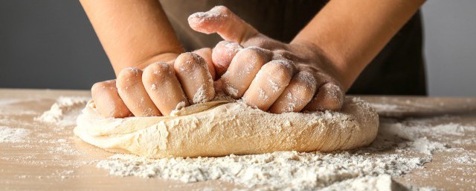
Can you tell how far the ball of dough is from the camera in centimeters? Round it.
64
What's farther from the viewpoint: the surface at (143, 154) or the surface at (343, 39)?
surface at (343, 39)
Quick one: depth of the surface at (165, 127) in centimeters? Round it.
64
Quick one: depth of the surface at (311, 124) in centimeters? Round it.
65
